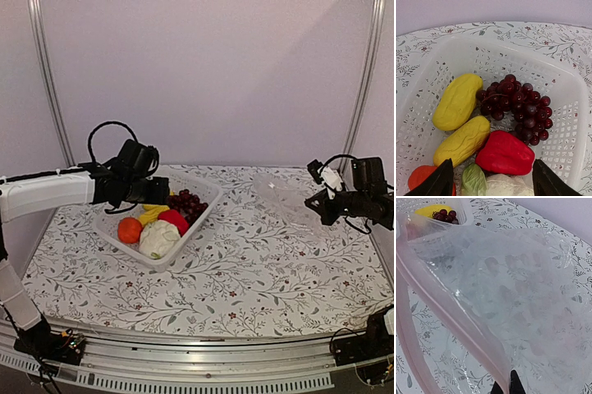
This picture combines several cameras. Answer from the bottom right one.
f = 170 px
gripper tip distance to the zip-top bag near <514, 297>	23.6 cm
